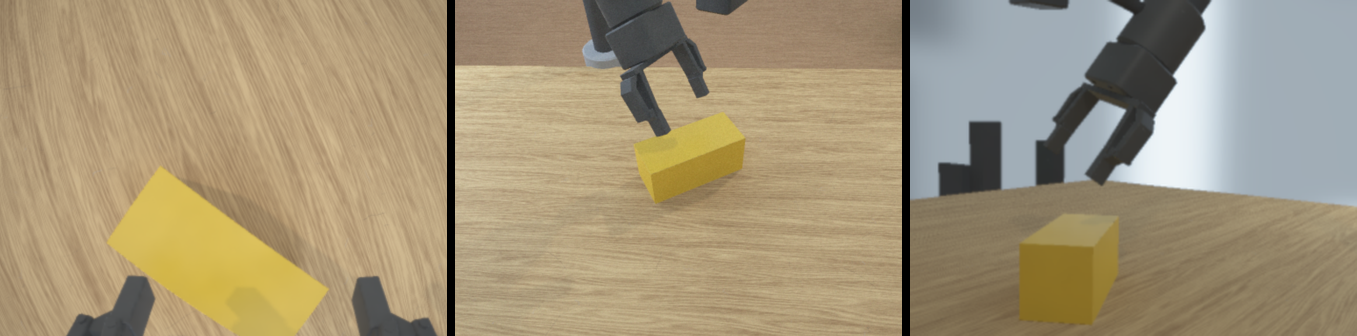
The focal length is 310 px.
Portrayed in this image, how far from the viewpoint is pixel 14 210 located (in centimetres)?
24.2

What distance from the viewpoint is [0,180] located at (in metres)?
0.24

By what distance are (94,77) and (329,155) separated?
22.5cm

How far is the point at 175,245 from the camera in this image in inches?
7.26

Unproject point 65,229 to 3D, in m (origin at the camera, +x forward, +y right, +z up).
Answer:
(0.243, -0.139, -0.049)

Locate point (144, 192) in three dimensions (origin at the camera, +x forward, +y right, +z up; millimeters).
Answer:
(187, -49, -14)

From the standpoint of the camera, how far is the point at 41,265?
23.8cm

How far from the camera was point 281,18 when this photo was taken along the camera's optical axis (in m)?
0.28

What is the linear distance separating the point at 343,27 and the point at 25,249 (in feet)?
1.23

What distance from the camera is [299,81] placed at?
10.55 inches

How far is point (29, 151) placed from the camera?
249 mm

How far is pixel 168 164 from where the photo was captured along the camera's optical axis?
254 millimetres

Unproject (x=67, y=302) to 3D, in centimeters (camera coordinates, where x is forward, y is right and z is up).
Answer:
(23.5, -14.3, -11.4)

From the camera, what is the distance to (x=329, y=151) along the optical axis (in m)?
0.26
